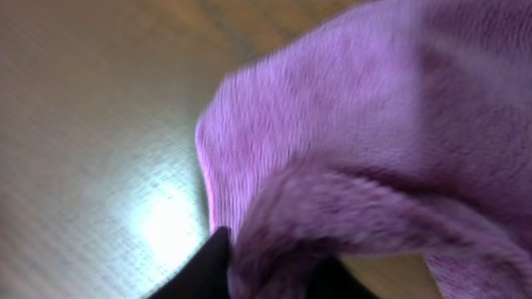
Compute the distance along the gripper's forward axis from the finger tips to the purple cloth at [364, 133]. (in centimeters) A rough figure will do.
Around 4 cm forward.
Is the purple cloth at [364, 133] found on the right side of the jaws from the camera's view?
Yep.
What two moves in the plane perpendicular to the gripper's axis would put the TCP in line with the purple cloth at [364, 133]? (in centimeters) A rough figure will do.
It's 4 cm right and 3 cm up.
